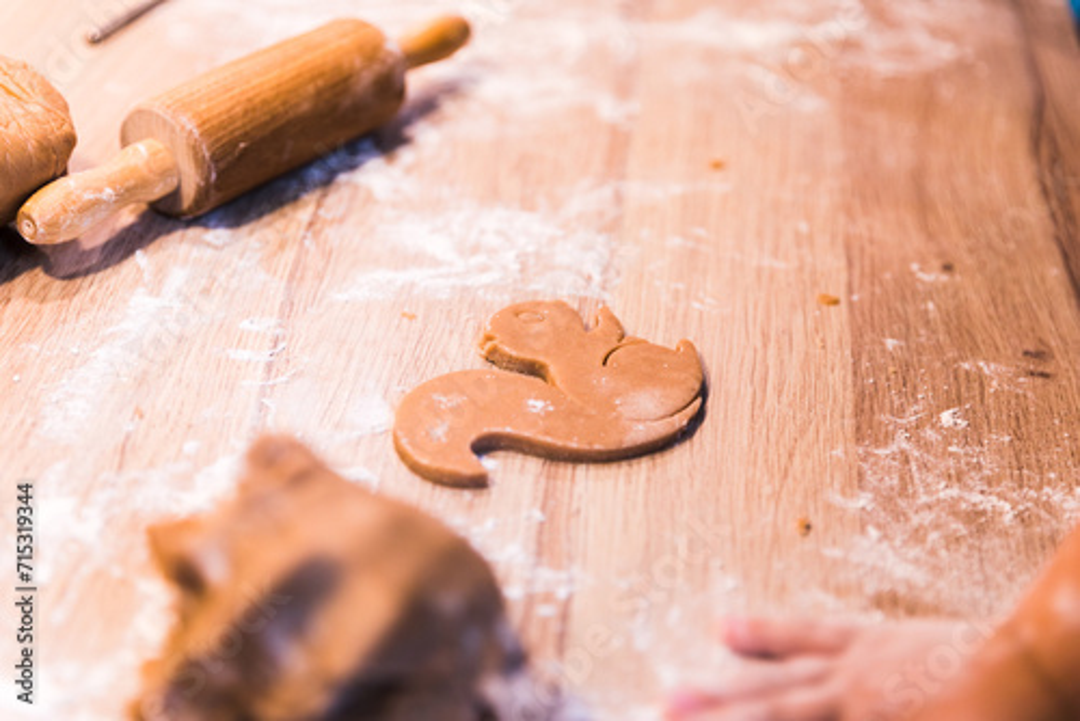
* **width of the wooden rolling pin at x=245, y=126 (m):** 0.043
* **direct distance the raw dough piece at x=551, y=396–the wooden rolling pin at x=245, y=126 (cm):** 15.6
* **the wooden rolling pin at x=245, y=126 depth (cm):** 56.1
